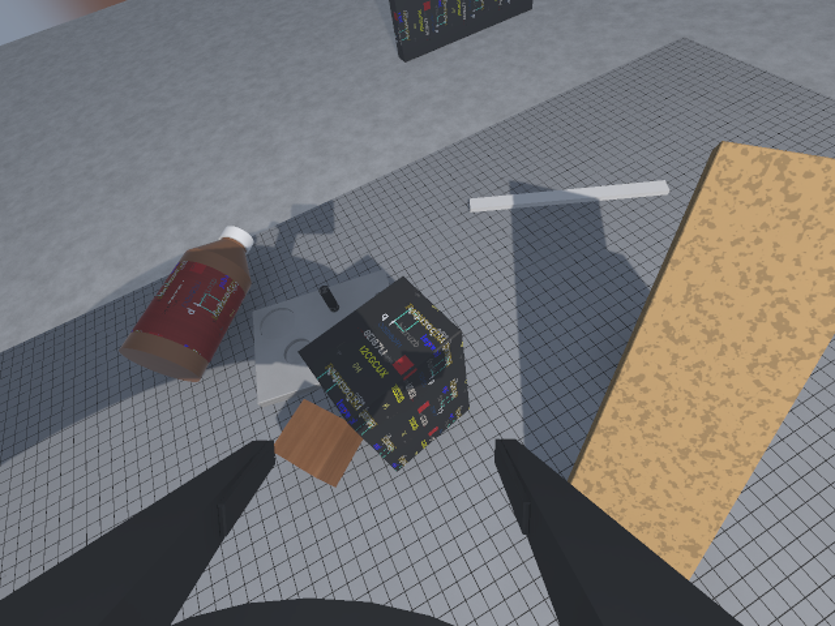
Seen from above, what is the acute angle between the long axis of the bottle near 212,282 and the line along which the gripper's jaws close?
76 degrees
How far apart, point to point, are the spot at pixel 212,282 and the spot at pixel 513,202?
30 cm
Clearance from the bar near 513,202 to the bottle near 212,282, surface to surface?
23 cm
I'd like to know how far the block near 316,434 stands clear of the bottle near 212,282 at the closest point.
11 cm
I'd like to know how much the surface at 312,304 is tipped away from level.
0 degrees
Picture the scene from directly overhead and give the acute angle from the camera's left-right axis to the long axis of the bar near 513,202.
2 degrees
